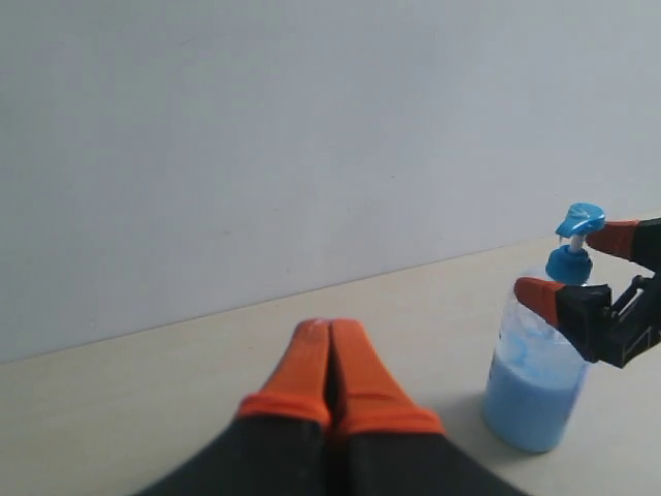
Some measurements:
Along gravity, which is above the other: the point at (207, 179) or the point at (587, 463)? The point at (207, 179)
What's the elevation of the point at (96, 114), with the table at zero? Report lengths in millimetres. 285 millimetres
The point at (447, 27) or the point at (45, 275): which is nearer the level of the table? The point at (45, 275)
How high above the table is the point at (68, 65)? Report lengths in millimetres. 335 millimetres
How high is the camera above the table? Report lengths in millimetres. 457 millimetres
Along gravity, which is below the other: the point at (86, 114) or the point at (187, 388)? The point at (187, 388)
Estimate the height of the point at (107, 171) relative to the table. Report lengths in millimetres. 223 millimetres
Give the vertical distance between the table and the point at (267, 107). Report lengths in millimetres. 275 millimetres
